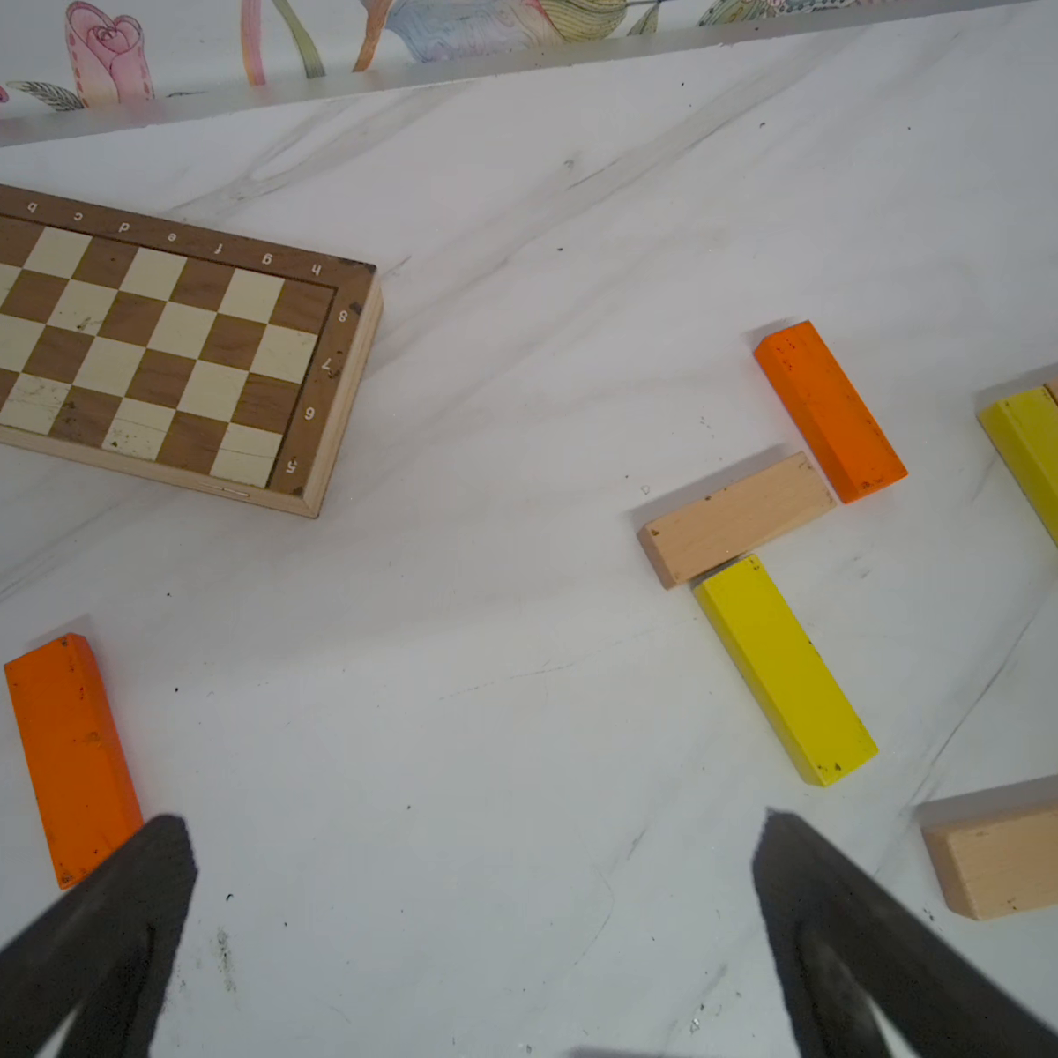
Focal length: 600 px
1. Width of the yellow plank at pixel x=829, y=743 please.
around 3.2 cm
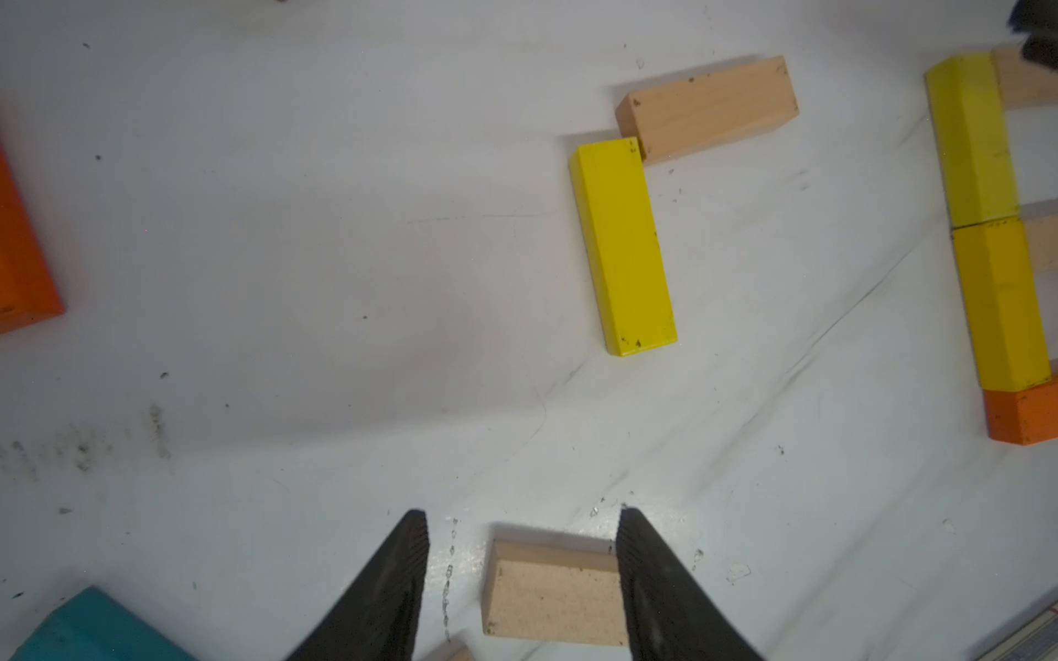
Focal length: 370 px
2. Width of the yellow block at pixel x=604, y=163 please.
around 3.2 cm
